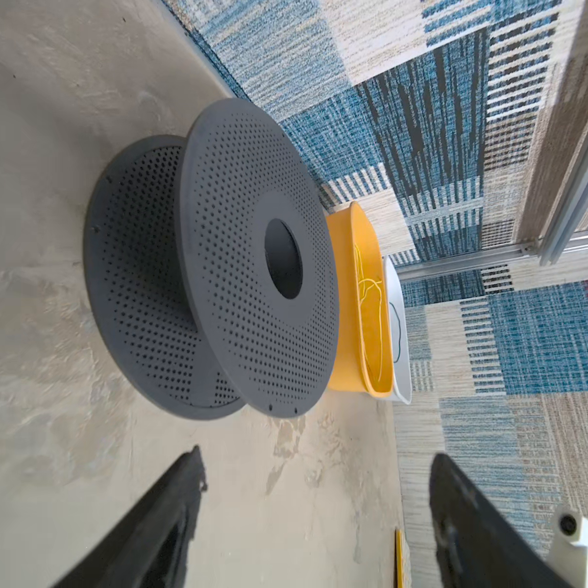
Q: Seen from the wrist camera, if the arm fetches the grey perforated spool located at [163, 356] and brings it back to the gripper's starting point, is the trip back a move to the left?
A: no
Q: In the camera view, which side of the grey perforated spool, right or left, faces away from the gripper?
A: left
